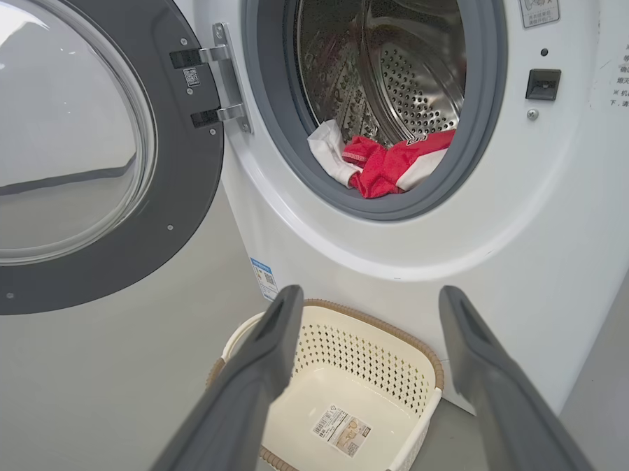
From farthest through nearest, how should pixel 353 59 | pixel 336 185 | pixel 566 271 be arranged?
1. pixel 353 59
2. pixel 336 185
3. pixel 566 271

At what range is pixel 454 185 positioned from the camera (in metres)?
0.332

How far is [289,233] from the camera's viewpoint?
1.815 ft

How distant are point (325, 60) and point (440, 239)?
466 millimetres

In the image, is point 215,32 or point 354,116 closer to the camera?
point 215,32

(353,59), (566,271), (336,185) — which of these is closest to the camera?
(566,271)

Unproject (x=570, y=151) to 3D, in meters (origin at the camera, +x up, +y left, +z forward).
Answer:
(0.063, -0.185, 0.232)

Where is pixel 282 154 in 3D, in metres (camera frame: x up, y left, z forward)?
(0.113, 0.044, 0.504)

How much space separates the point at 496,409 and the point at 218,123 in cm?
50.7

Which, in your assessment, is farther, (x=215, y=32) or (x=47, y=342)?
(x=47, y=342)

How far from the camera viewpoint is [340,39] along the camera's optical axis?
2.240 feet

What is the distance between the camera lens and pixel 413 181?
0.422 m

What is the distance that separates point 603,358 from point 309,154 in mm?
592

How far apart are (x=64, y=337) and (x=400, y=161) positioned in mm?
839

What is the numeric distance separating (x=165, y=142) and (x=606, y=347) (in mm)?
764

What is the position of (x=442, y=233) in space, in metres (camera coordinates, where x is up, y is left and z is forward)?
(0.002, -0.139, 0.363)

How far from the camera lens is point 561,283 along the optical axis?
272 millimetres

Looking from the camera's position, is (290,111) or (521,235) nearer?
(521,235)

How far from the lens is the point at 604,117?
8.14 inches

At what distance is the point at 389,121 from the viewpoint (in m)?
0.713

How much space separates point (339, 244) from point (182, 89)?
0.916 ft

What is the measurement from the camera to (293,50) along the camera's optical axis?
0.490 metres

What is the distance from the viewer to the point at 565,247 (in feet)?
0.844
